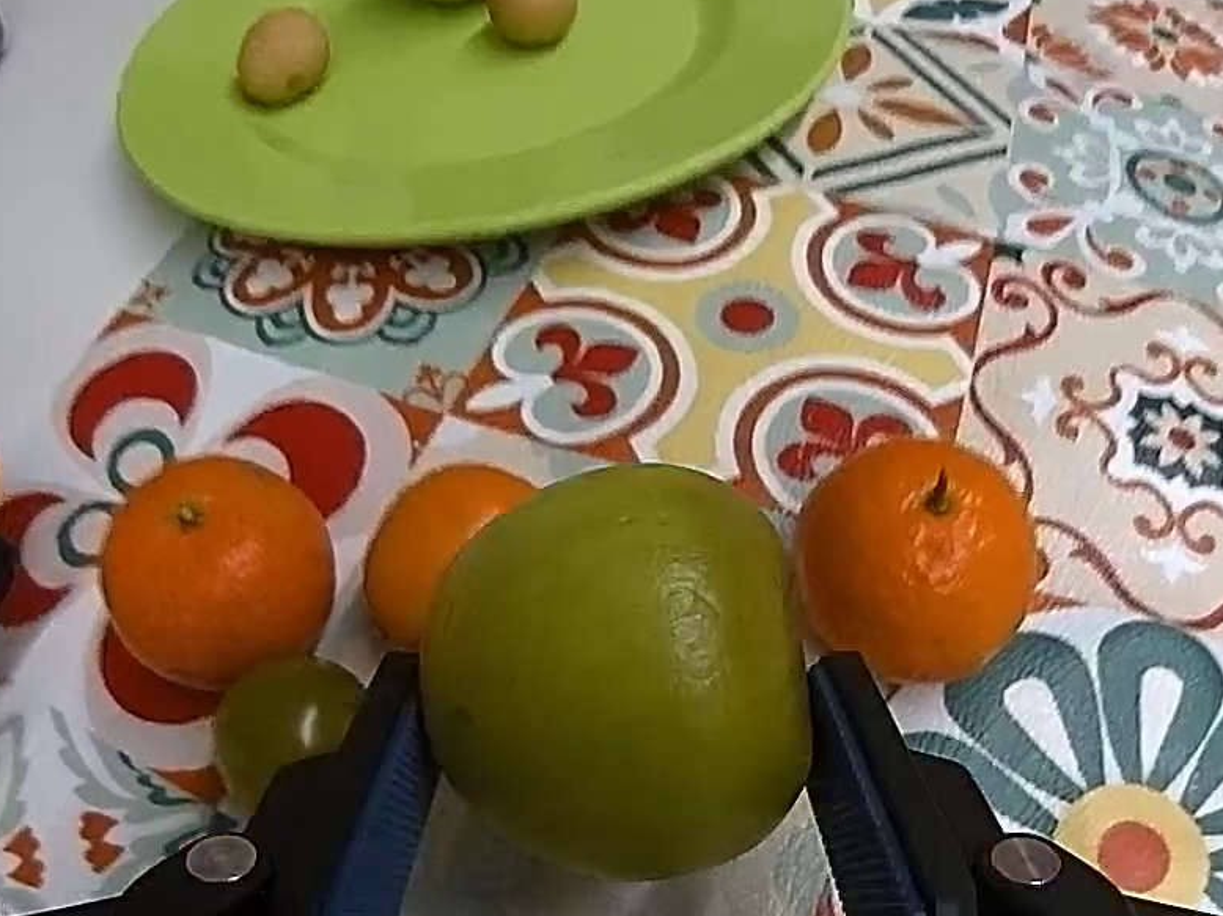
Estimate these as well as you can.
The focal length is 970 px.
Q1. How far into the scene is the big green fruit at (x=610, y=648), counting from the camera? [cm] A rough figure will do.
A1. 9 centimeters.

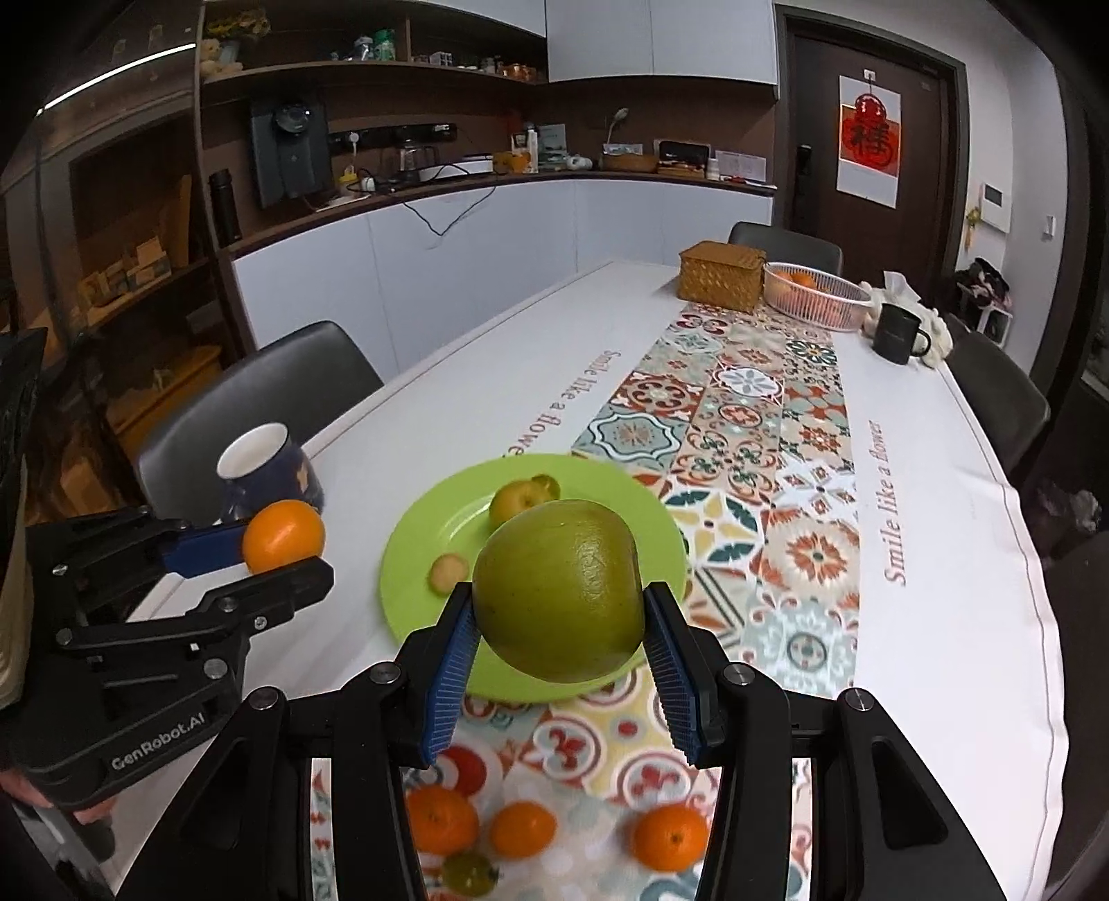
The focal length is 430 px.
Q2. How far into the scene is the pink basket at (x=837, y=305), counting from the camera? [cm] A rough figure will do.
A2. 64 centimeters.

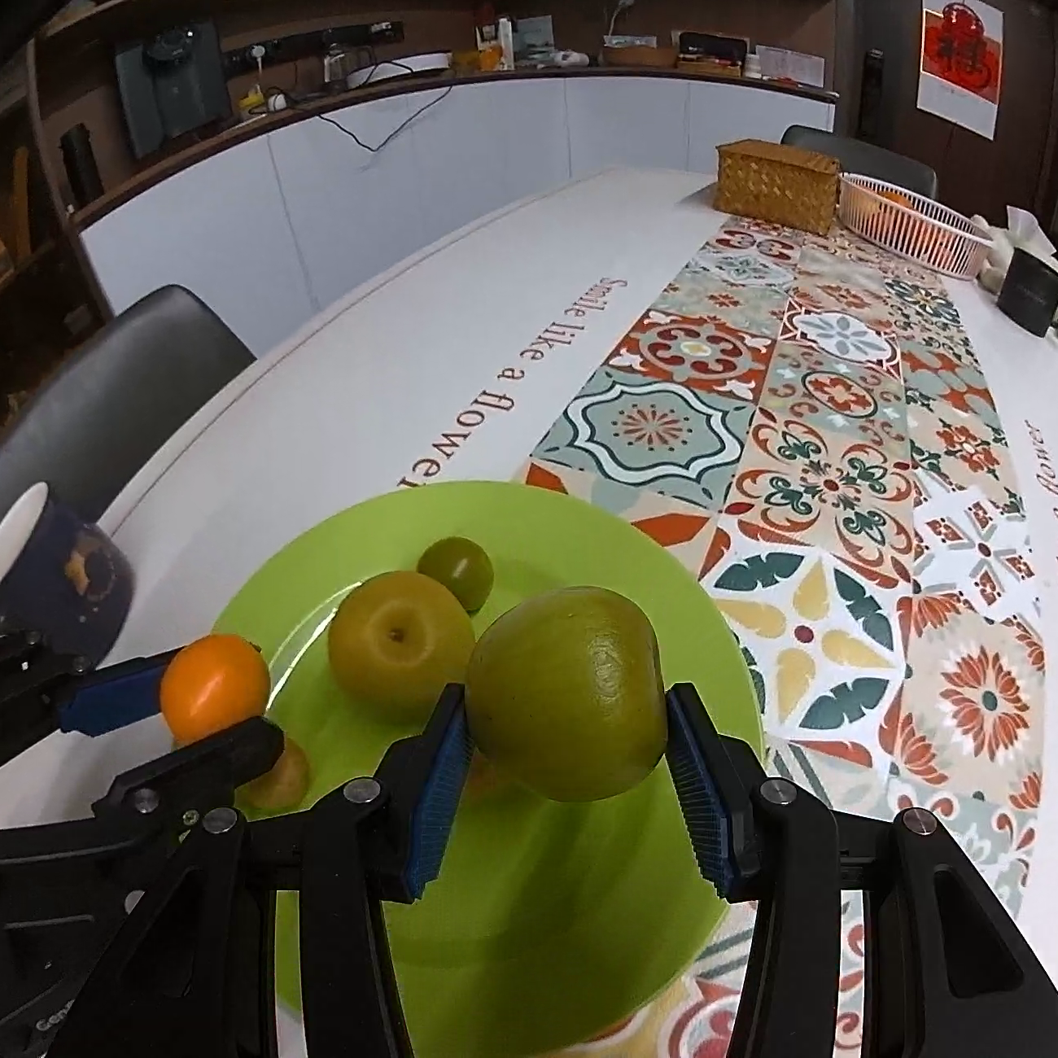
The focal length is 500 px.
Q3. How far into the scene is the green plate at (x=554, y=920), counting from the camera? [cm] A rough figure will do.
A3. 12 centimeters.

